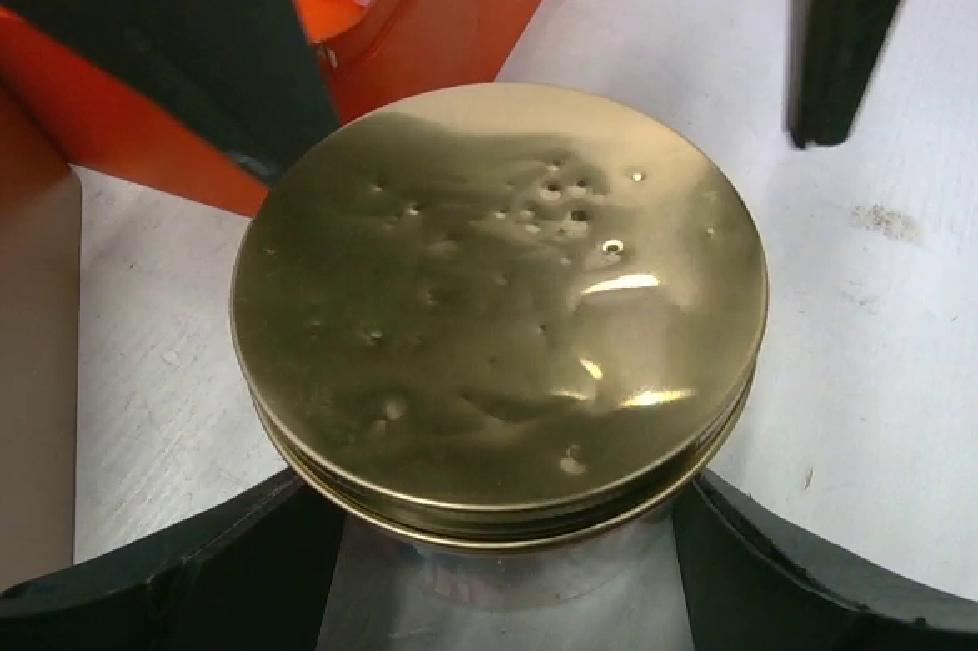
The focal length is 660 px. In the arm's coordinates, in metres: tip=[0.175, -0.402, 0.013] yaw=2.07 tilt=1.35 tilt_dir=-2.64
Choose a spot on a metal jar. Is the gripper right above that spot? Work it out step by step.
Metal jar: at (500, 358)
Going straight down, the gripper lands at: (508, 474)
Offset right in the image ≈ 0.001 m
Offset up in the image ≈ -0.006 m (as if seen from straight overhead; perspective puts the point's pixel above the landing spot)
Image right, in the arm's axes = (cos(yaw), sin(yaw)) = (cos(2.07), sin(2.07)) = (-0.479, 0.878)
Image up, in the arm's axes = (-sin(yaw), cos(yaw)) = (-0.878, -0.479)
Move = offset right × image right + offset up × image up = 0.001 × (-0.479, 0.878) + (-0.006) × (-0.878, -0.479) = (0.005, 0.004) m
New position = tip + move = (0.175, -0.402) + (0.005, 0.004) = (0.180, -0.398) m
Length of the move = √(0.005² + 0.004²) = 0.006 m
Lined up (within 0.02 m)? 0.006 < 0.02, so yes
